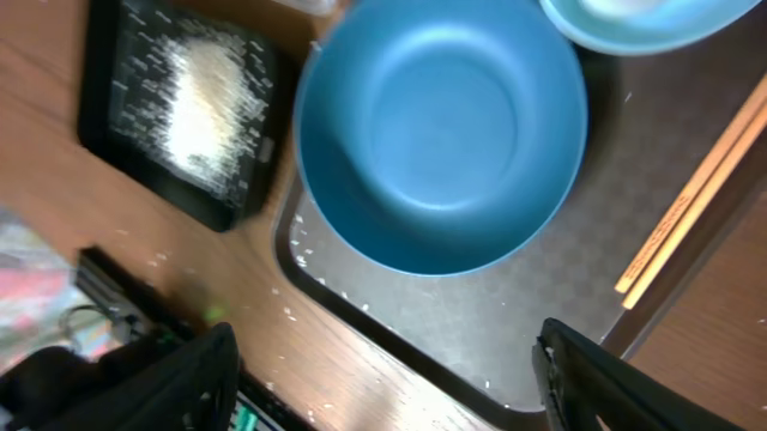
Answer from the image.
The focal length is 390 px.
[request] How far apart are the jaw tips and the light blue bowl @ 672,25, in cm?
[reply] 24.4 cm
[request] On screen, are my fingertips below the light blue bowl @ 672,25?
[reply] yes
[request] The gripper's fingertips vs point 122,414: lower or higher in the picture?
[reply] higher
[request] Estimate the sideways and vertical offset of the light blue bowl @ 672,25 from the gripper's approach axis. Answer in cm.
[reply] 16.1 cm right; 7.7 cm up
